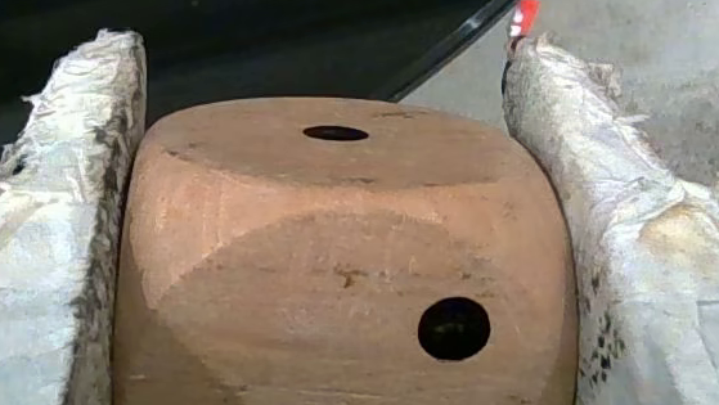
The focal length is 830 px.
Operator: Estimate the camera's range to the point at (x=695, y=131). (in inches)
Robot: 30.3
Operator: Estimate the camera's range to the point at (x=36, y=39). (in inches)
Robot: 12.2
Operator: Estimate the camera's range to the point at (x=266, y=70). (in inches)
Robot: 12.0
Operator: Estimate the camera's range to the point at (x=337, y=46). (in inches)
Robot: 12.2
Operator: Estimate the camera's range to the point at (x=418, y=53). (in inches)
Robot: 12.2
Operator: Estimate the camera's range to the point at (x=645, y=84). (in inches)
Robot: 30.9
